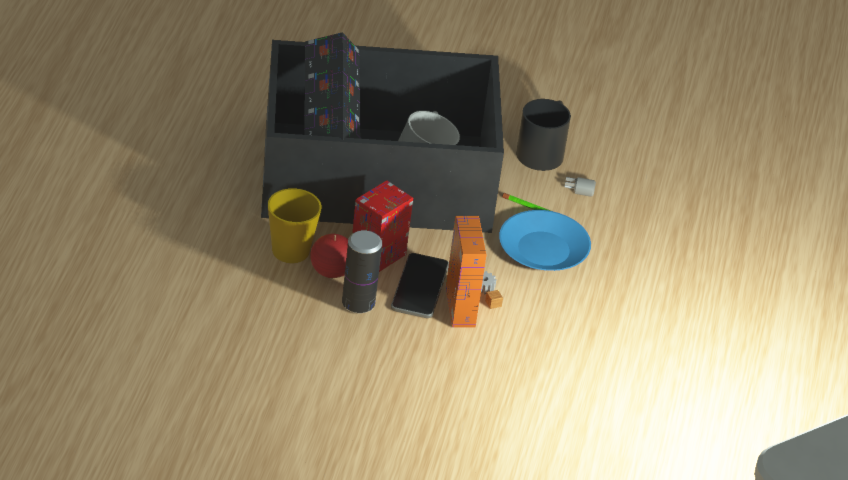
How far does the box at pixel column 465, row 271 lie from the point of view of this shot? 3.92 meters
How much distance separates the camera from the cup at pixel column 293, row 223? 4.00 meters
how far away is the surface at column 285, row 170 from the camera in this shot 4.08 meters
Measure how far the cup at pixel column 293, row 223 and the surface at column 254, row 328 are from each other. 0.18 meters
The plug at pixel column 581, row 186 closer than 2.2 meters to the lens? no
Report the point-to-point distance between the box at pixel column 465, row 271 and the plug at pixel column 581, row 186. 0.42 meters
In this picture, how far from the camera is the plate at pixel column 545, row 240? 4.17 meters
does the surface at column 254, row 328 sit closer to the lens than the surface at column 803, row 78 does yes
